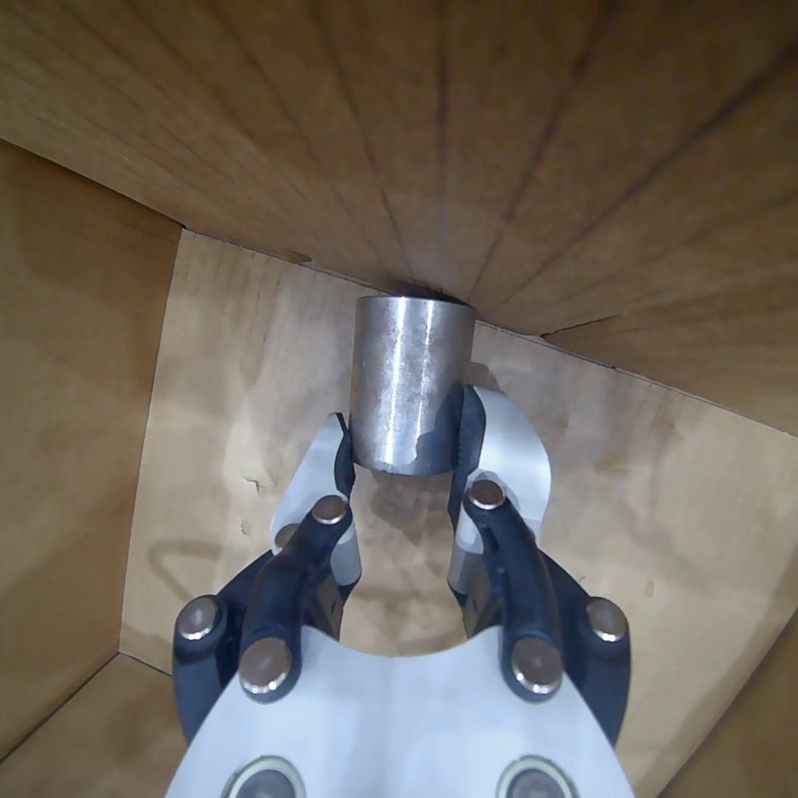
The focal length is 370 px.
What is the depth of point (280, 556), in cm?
7.5
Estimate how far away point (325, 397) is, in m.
0.146
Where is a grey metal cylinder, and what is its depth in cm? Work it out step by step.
Location: (411, 347)
Edges: (402, 474), (417, 298)
Size in pixels = √((417 − 402)² + (474 − 298)²) = 177 px
Physical size ≈ 5.4 cm
Depth = focal length × physical size / size in pixels = 370 × 5.4 / 177 = 11.3 cm
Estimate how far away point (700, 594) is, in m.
0.142
